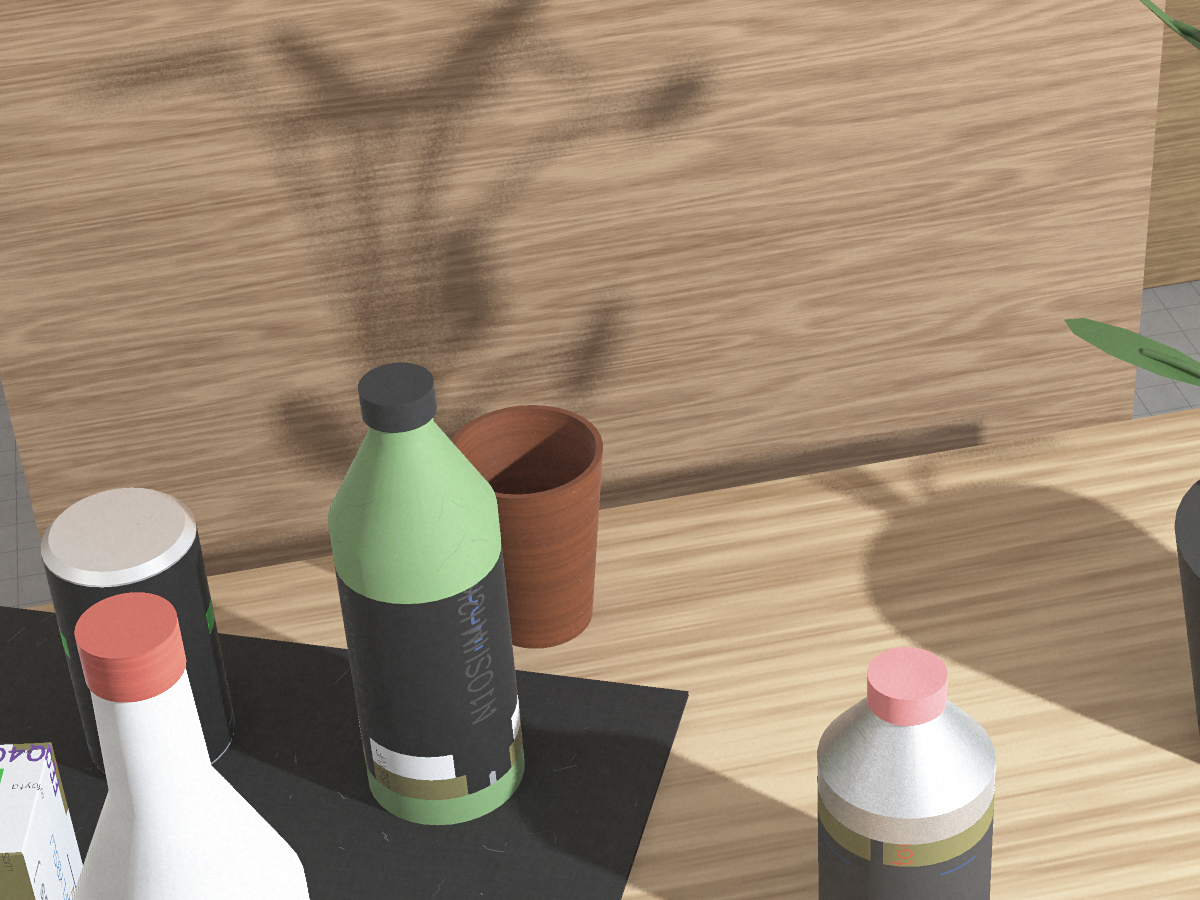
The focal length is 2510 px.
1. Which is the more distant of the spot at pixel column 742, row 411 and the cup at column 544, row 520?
spot at pixel column 742, row 411
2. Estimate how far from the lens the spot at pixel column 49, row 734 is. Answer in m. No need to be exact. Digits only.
1.14
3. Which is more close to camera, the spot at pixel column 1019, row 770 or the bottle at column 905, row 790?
bottle at column 905, row 790
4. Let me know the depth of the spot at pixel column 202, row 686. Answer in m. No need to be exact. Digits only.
1.09
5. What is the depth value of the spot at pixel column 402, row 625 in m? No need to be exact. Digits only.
1.02
